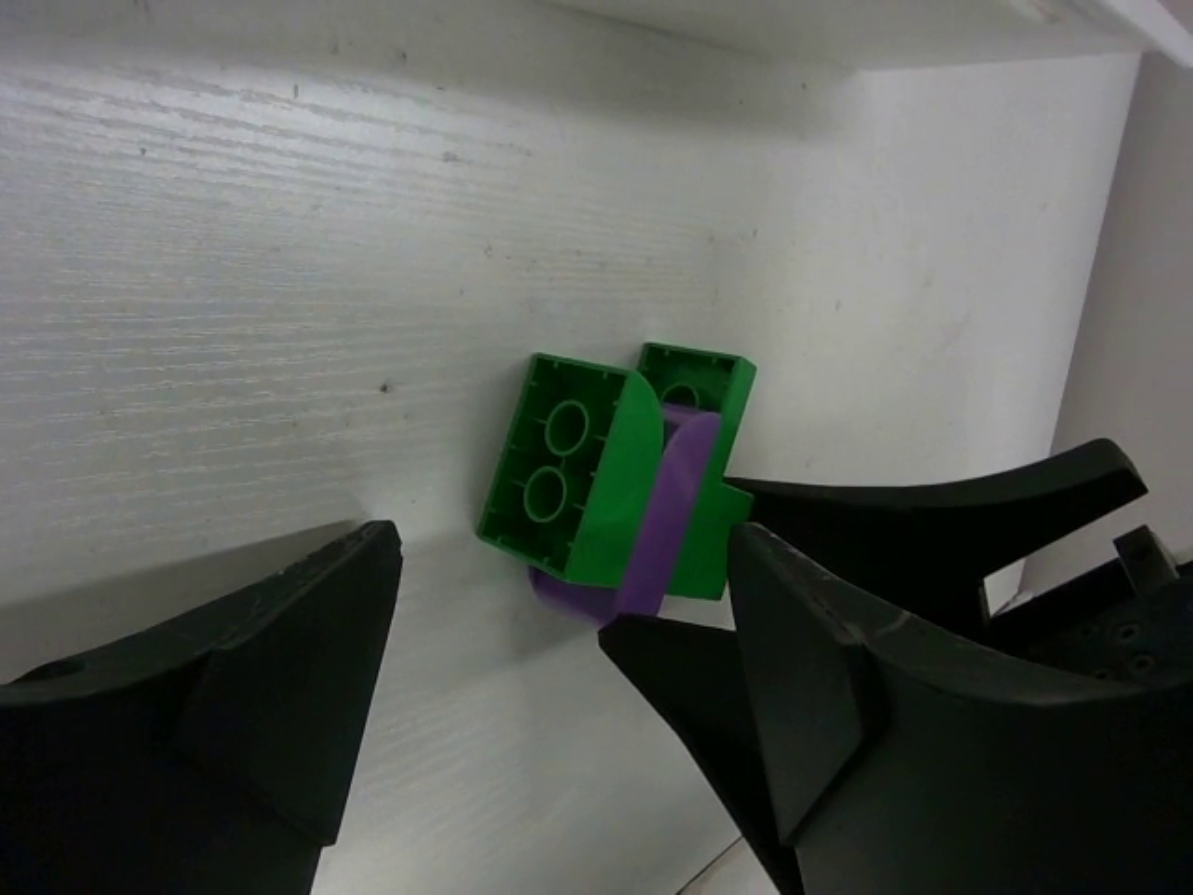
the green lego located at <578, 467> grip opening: 3.6 centimetres.
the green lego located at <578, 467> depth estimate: 16.6 centimetres.
